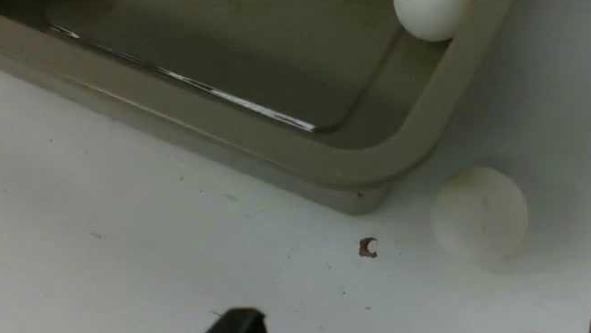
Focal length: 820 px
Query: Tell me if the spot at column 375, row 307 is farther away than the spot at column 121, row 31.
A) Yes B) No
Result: B
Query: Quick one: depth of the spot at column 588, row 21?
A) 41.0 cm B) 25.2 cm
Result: A
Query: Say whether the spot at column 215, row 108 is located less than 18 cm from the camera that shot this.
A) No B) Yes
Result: A
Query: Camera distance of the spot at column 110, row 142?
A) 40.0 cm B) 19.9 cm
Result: A
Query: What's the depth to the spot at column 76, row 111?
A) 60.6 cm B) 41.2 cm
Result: B
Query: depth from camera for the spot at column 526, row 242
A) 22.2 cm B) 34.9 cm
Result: B
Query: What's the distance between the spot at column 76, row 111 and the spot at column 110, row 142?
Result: 2.7 cm
